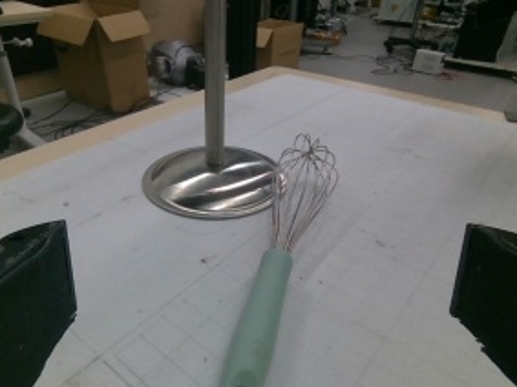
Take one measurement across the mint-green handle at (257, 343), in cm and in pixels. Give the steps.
Real size ≈ 2.2 cm
Opposite edges: (234, 337), (272, 348)
Size in the image = √((272 - 234)² + (348 - 337)²) = 40 px
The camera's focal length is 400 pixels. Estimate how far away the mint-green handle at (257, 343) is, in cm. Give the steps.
Depth = focal length · real size / size in the image = 400 · 2.2 / 40 = 22.0 cm
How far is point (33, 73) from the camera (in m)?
2.284
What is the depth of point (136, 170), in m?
0.429
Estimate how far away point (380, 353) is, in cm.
23.8
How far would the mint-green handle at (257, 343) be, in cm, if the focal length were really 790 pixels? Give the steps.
Depth = focal length · real size / size in the image = 790 · 2.2 / 40 = 43.5 cm
